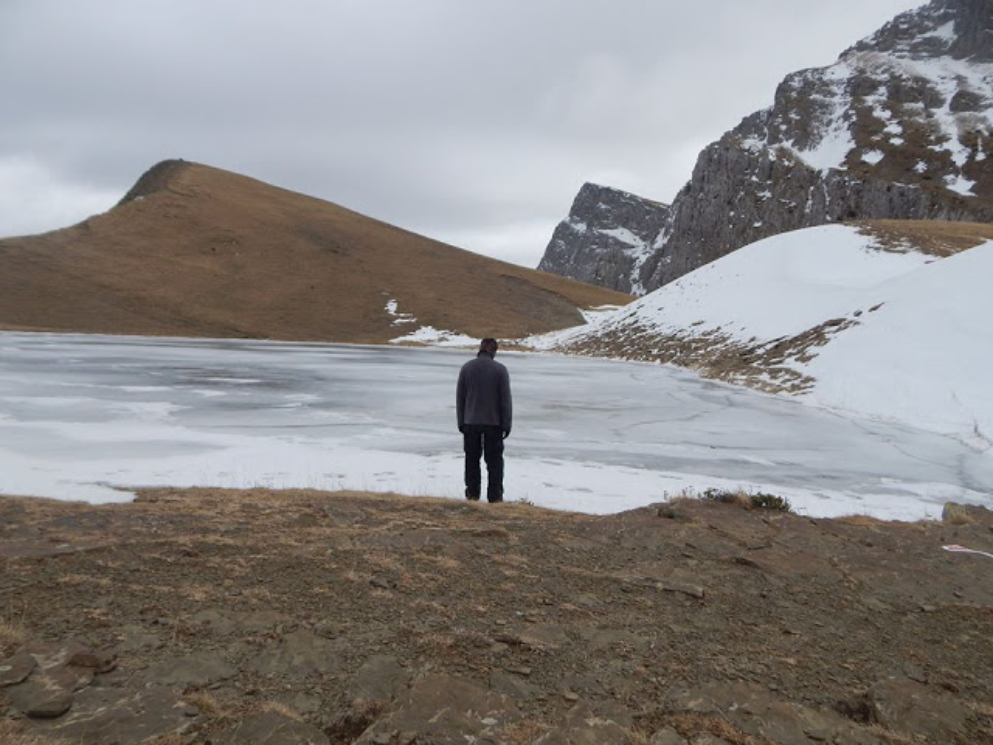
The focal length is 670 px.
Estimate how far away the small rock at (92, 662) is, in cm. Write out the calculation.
Opposite edges: (68, 658), (116, 666)
True size: about 22.9 cm
Apparent size = sqrt((116 - 68)^2 + (666 - 658)^2) = 49 px
Depth = focal length * true size / apparent size = 670 * 22.9 / 49 = 313.1 cm
